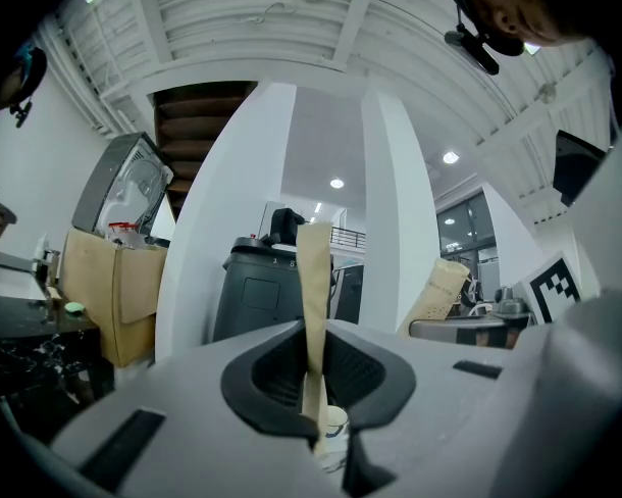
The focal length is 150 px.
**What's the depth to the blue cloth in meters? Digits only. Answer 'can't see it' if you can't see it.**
can't see it

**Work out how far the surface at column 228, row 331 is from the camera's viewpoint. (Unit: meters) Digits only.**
0.572

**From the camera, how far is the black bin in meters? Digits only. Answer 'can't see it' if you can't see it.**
0.625

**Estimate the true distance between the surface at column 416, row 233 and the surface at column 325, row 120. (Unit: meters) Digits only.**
4.744

